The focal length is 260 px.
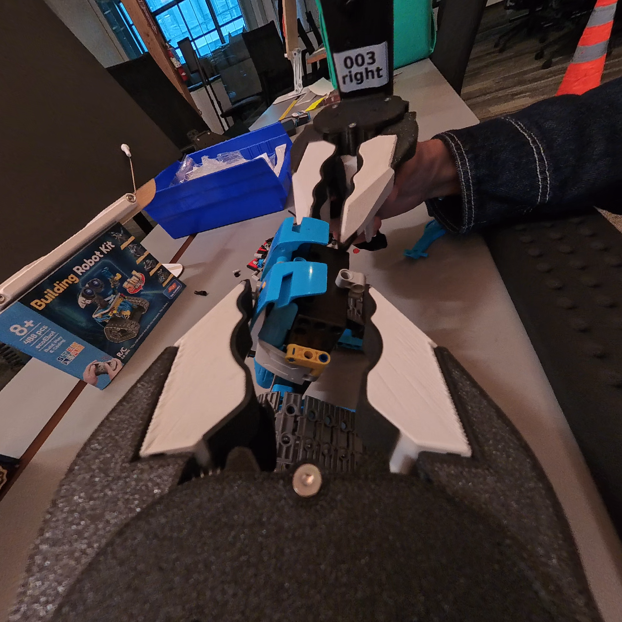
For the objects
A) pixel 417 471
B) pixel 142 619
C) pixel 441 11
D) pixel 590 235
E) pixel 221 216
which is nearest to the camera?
pixel 142 619

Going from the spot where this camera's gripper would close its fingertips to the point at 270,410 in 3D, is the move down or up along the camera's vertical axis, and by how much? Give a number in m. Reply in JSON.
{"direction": "down", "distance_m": 0.076}

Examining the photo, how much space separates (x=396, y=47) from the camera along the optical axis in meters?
1.002

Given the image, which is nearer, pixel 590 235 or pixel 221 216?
pixel 590 235

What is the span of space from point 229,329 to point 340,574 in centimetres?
7.5

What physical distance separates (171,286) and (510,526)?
45.5cm

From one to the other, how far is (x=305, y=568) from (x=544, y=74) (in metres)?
3.821

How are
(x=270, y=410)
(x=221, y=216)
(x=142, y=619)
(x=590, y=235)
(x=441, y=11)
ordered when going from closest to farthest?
(x=142, y=619) → (x=270, y=410) → (x=590, y=235) → (x=221, y=216) → (x=441, y=11)

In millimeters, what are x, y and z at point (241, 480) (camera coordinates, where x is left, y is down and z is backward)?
(14, 33, -51)

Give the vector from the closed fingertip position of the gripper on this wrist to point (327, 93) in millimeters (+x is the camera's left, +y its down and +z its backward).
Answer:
(-71, -912, -957)

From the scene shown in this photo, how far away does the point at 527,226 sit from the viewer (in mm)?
275

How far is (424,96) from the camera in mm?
718

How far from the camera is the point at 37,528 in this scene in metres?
0.236

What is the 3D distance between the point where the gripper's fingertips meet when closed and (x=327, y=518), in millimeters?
118

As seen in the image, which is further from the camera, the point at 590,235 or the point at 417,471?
the point at 590,235

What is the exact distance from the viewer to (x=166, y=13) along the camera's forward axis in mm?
4821

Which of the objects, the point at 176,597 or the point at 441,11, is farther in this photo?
the point at 441,11

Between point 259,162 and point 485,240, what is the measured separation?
359mm

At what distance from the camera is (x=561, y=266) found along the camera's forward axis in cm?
23.0

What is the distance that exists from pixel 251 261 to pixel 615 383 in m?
0.403

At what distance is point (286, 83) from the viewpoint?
2.913 m

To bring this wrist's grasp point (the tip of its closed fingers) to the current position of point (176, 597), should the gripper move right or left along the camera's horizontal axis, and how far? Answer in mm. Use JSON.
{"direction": "left", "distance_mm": 20}

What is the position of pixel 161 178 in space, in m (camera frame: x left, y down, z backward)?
(0.333, -0.295, -0.580)

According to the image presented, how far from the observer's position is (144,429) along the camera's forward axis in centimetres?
6.4

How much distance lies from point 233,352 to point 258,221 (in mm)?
473

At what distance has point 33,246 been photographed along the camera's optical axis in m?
0.293

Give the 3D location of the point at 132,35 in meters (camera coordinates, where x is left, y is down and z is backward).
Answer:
(2.973, -4.596, -4.358)
